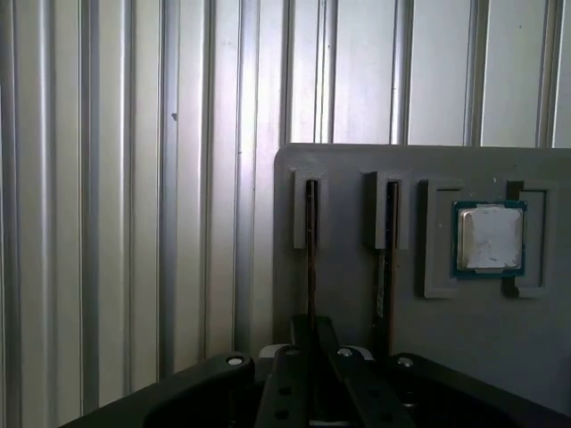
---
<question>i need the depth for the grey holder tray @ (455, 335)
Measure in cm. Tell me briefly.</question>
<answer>Close to 18.1 cm.</answer>
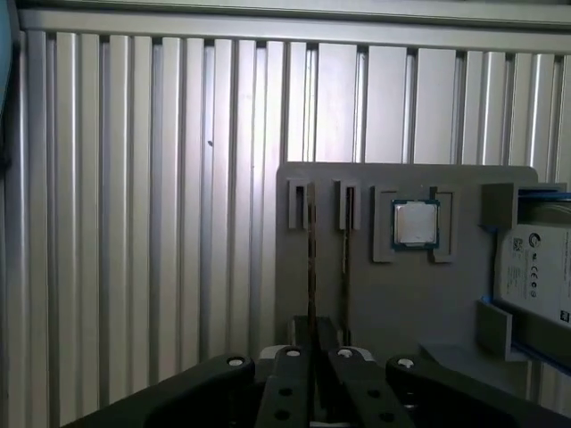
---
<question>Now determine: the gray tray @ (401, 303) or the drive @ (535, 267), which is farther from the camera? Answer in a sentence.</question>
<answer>My answer is the gray tray.</answer>
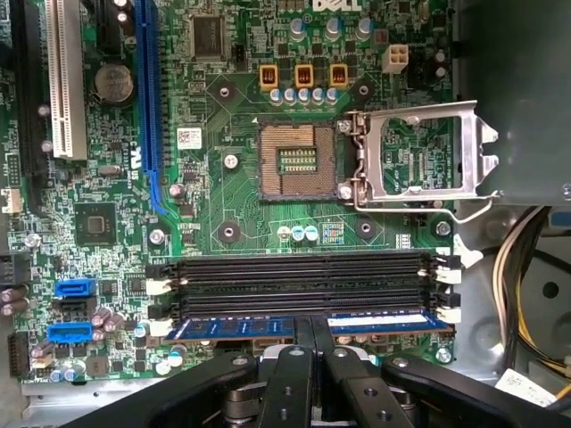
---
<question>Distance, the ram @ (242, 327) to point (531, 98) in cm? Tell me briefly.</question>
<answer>About 16.8 cm apart.</answer>
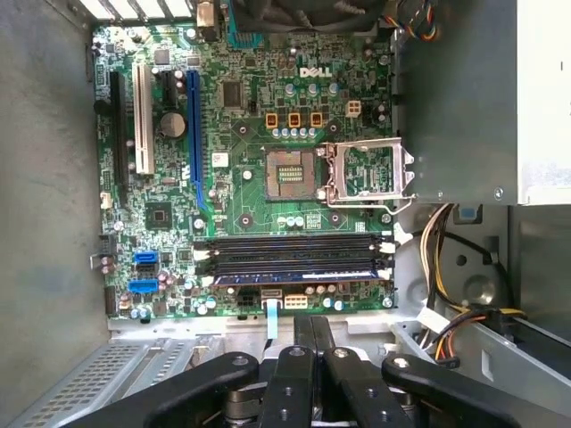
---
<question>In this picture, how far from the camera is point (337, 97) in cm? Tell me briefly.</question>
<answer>Approximately 29.3 cm.</answer>
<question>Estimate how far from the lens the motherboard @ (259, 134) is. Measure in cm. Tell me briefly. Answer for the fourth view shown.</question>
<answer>Roughly 29.2 cm.</answer>
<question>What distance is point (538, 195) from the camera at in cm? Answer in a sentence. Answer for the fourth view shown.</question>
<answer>I'd say 15.7 cm.</answer>
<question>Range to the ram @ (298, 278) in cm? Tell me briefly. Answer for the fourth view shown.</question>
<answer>Around 27.6 cm.</answer>
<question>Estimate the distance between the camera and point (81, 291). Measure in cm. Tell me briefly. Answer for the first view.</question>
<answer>Estimated at 18.2 cm.</answer>
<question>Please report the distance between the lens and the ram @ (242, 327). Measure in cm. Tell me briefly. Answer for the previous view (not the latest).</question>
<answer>18.0 cm from the camera.</answer>
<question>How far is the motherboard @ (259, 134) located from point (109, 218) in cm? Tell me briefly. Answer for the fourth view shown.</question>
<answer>Around 14.3 cm.</answer>
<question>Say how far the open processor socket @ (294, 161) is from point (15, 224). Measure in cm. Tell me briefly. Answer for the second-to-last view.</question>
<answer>Roughly 15.4 cm in a straight line.</answer>
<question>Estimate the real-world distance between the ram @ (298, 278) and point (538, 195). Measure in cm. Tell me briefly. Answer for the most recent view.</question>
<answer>About 16.8 cm apart.</answer>
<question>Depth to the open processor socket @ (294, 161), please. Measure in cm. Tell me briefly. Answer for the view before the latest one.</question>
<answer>Somewhere near 19.1 cm.</answer>
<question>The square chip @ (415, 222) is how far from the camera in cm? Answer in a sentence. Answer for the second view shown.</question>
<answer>I'd say 26.1 cm.</answer>
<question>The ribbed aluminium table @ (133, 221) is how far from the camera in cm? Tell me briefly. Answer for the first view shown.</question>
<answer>18.1 cm, roughly.</answer>
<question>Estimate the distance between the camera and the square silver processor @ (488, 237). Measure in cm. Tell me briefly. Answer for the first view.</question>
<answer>16.7 cm, roughly.</answer>
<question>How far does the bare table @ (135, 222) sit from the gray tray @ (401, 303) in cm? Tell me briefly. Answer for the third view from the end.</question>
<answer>Straight line: 21.8 cm.</answer>
